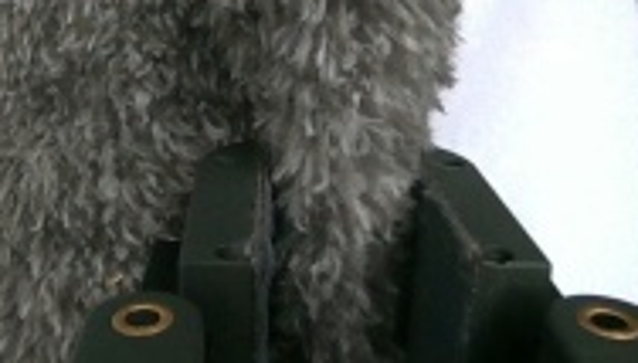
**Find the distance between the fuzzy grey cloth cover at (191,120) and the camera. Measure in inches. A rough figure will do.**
approx. 4 in

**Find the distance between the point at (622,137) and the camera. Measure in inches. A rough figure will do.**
approx. 8 in

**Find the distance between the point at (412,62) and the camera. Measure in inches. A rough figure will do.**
approx. 4 in

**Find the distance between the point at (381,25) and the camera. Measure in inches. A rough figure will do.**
approx. 4 in

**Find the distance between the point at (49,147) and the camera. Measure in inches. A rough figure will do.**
approx. 4 in

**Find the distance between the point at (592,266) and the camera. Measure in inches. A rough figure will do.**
approx. 8 in

